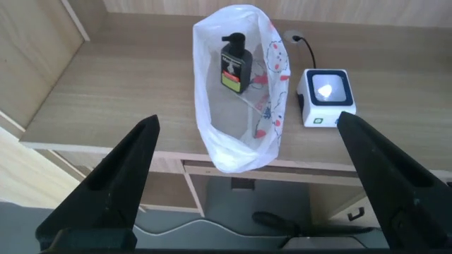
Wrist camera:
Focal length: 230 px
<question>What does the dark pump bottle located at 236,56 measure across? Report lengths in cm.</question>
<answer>Best guess: 6.2 centimeters.</answer>
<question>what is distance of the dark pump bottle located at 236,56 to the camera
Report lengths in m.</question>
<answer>The camera is 0.446 meters from the dark pump bottle located at 236,56.</answer>
